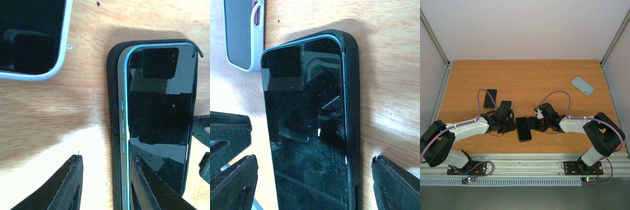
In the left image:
Operator: Would the black phone case at [114, 109] remain out ahead of the end effector after it moves 1 cm forward?
Robot: Yes.
Operator: For the gripper to line up with the black phone case at [114, 109], what vertical move in the gripper frame is needed?
Robot: Shift 2.0 cm up to line up.
